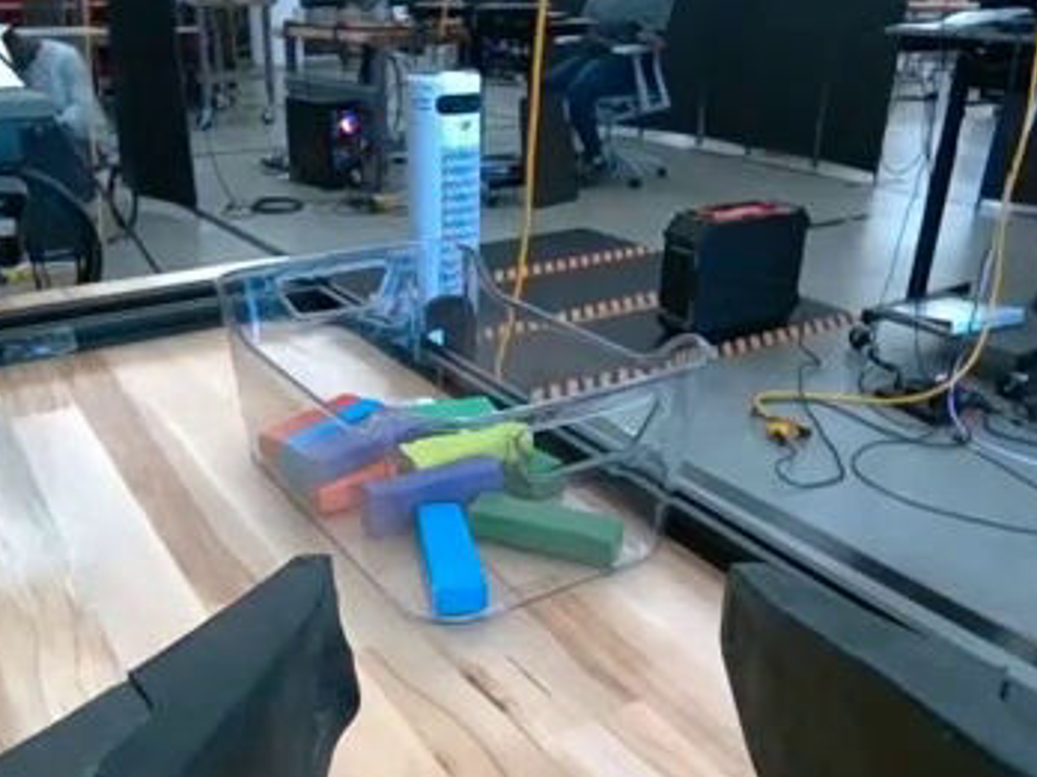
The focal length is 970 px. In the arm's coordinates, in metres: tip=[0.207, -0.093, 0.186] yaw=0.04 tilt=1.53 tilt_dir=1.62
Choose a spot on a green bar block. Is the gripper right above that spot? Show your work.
Green bar block: pixel (555, 531)
Where the gripper would land: below the picture
Error right in the picture ≈ 0.041 m
Error up in the picture ≈ 0.331 m
Picture right, in the arm's axes = (cos(yaw), sin(yaw)) = (cos(0.04), sin(0.04)) = (0.999, 0.040)
Picture up, in the arm's axes = (-sin(yaw), cos(yaw)) = (-0.040, 0.999)
Move = error right × picture right + error up × picture up = 0.041 × (0.999, 0.040) + 0.331 × (-0.040, 0.999) = (0.028, 0.332) m
Target = tip + move = (0.207, -0.093) + (0.028, 0.332) = (0.235, 0.239) m
Distance to move = √(0.028² + 0.332²) = 0.333 m
Lined up (within 0.02 m)? 0.333 ≥ 0.02, so no
